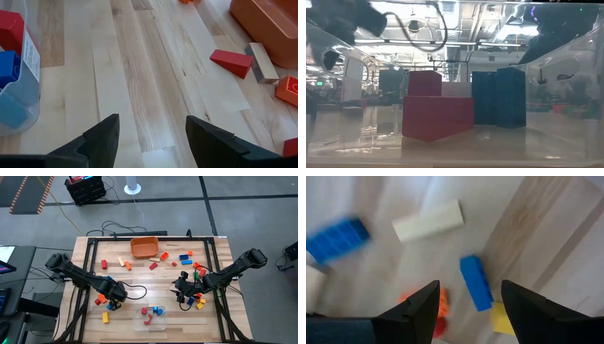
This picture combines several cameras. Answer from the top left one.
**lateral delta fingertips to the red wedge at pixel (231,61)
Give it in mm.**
right: 139 mm

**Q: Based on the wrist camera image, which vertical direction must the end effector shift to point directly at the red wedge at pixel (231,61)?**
up

